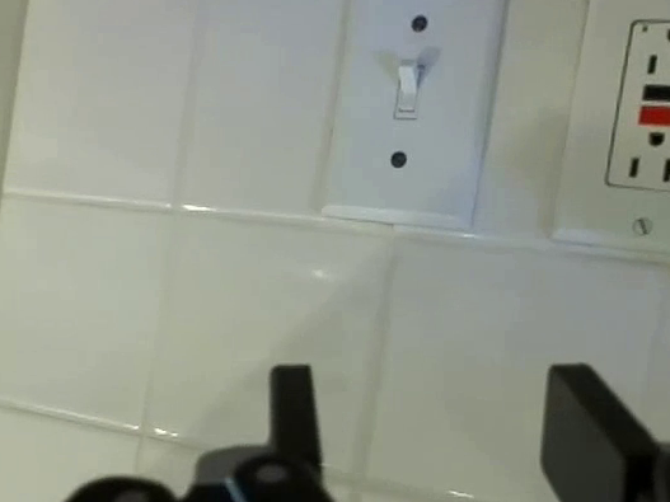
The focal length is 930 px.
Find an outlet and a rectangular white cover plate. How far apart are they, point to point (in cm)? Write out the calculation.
Outlet: at (665, 109), depth ≈ 36.6 cm
Rectangular white cover plate: at (445, 104), depth ≈ 40.2 cm
Gap in the image plane ≈ 8.0 cm
Depth gap = 40.2 - 36.6 = 3.6 cm
Straight-line distance = √(gap in the image plane² + depth gap²) = √(8.0² + 3.6²) = 8.8 cm
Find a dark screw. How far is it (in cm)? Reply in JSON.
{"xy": [418, 24], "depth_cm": 40.9}
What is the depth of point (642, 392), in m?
0.37
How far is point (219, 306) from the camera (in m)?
0.44
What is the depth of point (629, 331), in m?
0.37
